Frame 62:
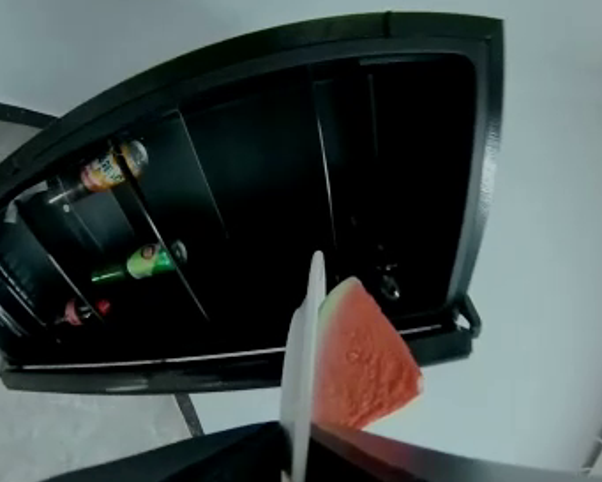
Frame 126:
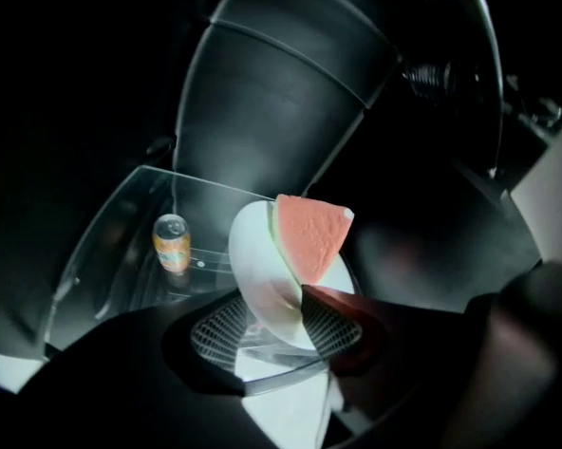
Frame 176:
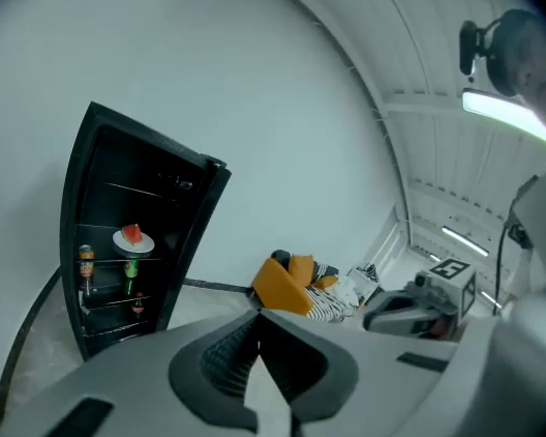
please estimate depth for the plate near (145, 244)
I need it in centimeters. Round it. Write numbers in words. forty-six centimetres
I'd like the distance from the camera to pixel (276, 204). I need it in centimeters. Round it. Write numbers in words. one hundred thirty-nine centimetres
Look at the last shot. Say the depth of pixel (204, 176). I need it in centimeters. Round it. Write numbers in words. forty-six centimetres
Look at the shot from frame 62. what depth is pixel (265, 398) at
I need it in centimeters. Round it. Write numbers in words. one hundred seven centimetres
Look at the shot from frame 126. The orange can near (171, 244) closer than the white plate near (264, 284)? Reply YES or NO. NO
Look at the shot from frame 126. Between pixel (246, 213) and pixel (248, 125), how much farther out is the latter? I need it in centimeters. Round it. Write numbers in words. eight centimetres
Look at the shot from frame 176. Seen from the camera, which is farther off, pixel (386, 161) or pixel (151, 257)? pixel (386, 161)
